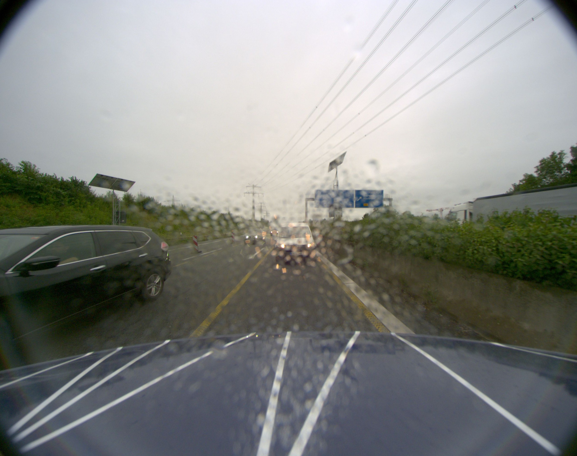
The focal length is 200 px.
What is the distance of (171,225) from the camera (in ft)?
105

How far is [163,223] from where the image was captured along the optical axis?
1260 inches

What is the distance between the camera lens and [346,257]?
30.9 feet

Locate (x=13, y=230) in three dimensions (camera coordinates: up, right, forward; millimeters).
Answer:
(-35, -17849, 13076)

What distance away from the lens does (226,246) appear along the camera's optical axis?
1900 centimetres

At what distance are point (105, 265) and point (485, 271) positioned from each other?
19.2 feet

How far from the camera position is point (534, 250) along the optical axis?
240 cm

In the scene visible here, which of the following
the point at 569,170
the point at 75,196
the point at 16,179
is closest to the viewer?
the point at 16,179

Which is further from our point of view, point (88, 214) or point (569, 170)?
point (569, 170)

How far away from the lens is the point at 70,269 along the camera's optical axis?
3018mm

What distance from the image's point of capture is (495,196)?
14512 millimetres

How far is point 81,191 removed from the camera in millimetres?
22502

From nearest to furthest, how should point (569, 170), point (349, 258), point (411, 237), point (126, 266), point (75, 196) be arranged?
point (126, 266) < point (411, 237) < point (349, 258) < point (75, 196) < point (569, 170)

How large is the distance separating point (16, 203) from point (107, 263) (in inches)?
749

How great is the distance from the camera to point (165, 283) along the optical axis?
4.88 meters

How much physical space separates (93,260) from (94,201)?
28608 millimetres

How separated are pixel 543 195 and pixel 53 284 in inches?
802

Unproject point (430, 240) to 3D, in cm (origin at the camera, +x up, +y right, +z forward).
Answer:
(-21, 279, 401)

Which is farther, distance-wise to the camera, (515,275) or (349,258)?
(349,258)

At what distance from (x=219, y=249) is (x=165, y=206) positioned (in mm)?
29268

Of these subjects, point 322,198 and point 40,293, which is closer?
point 40,293

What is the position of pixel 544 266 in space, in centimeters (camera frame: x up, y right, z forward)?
(-42, 295, 234)

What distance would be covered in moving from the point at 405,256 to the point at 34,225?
78.0 feet
